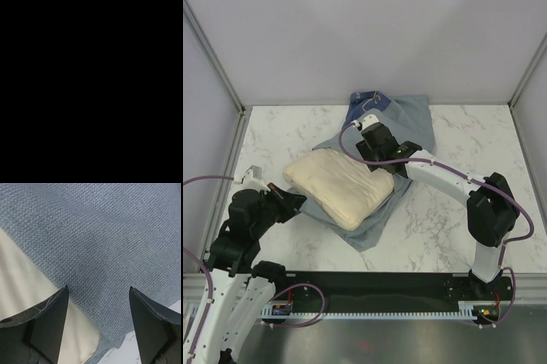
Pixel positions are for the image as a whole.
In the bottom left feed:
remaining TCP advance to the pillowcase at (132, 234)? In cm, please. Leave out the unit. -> 7.5
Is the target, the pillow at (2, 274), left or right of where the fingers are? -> left
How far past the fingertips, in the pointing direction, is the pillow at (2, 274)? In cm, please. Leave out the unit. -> 2.2
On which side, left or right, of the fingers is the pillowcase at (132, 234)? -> right
